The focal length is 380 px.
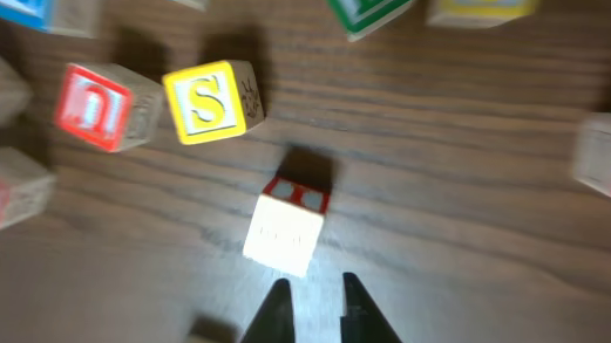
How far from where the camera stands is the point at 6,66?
0.194 metres

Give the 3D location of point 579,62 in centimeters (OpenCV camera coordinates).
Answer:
(11.4, -4.5, 15.7)

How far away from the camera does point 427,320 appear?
0.649 ft

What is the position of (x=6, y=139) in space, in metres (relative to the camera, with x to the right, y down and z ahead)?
(-0.166, -0.018, 0.209)

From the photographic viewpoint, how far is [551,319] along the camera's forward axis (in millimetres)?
187

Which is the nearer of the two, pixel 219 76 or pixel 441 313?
pixel 219 76

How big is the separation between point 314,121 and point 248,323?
0.121 m

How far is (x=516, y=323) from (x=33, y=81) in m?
0.278

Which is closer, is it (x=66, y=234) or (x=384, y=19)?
(x=384, y=19)

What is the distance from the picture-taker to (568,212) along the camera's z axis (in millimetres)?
173

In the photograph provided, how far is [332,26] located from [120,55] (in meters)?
0.105

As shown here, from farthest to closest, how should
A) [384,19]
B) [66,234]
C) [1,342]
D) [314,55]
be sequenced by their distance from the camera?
[1,342] > [66,234] > [314,55] > [384,19]

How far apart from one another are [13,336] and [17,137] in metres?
0.136

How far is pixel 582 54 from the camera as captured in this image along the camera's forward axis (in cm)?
15.6

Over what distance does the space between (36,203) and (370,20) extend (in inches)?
7.88

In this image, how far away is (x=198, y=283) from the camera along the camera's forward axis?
214 mm

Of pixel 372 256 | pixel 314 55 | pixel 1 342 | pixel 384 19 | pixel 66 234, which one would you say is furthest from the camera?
pixel 1 342

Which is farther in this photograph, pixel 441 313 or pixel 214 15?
pixel 441 313

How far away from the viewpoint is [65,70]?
19.3 cm

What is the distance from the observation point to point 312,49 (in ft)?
0.564

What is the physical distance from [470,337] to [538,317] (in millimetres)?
34

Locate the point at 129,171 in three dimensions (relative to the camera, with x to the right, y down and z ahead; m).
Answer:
(-0.094, 0.000, 0.202)

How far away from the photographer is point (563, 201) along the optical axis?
0.564ft
